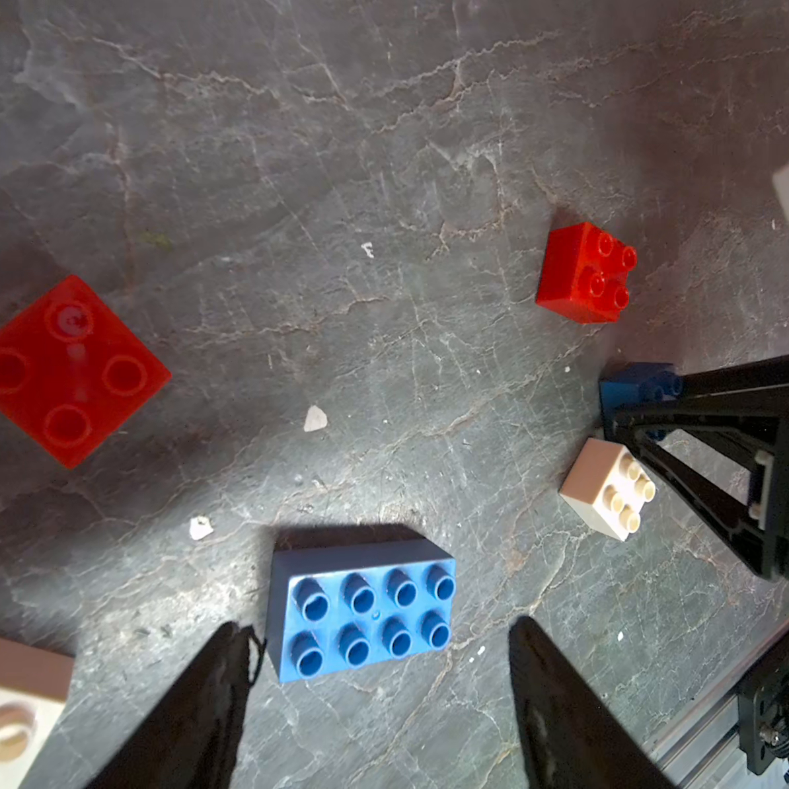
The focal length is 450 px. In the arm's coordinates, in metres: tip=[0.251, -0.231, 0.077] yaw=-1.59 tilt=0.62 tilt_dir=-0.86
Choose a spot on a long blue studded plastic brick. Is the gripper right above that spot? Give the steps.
Long blue studded plastic brick: at (362, 600)
Going straight down, the gripper lands at: (288, 534)
Offset right in the picture ≈ 0.018 m
Offset up in the picture ≈ -0.017 m
Picture right, in the arm's axes = (cos(yaw), sin(yaw)) = (cos(-1.59), sin(-1.59)) = (-0.019, -1.000)
Picture up, in the arm's axes = (-sin(yaw), cos(yaw)) = (1.000, -0.019)
Move = offset right × picture right + offset up × picture up = 0.018 × (-0.019, -1.000) + (-0.017) × (1.000, -0.019) = (-0.017, -0.018) m
Target = tip + move = (0.251, -0.231) + (-0.017, -0.018) = (0.234, -0.249) m
Distance to move = √((-0.017)² + (-0.018)²) = 0.025 m
Lined up (within 0.02 m)? 0.025 ≥ 0.02, so no
